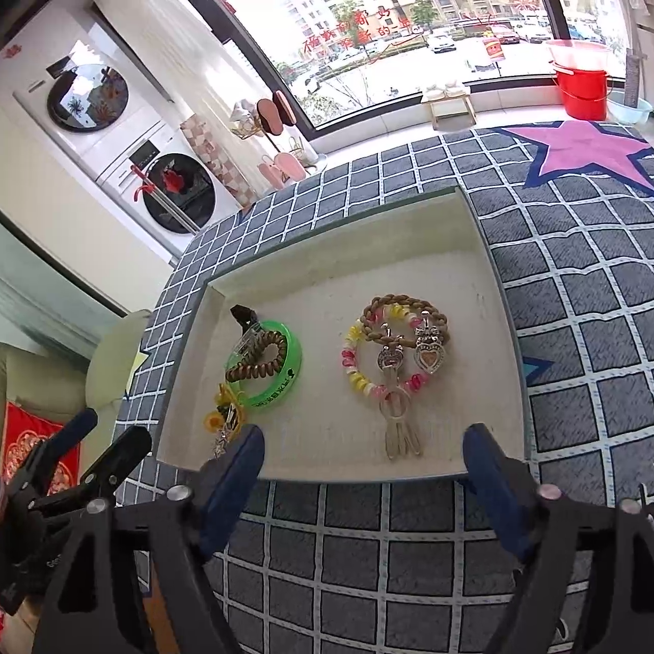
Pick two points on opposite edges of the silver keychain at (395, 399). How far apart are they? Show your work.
True span: about 7.1 cm
Edge pixels: (387, 344), (404, 455)
Span in pixels = sqrt((404 - 387)^2 + (455 - 344)^2) = 112 px
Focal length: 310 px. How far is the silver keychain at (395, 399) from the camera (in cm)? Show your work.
Depth = focal length * true span / span in pixels = 310 * 7.1 / 112 = 19.7 cm
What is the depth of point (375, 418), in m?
0.193
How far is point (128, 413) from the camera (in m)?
0.348
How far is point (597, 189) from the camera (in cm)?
19.6
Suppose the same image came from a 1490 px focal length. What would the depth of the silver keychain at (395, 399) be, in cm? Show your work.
Depth = focal length * true span / span in pixels = 1490 * 7.1 / 112 = 94.5 cm
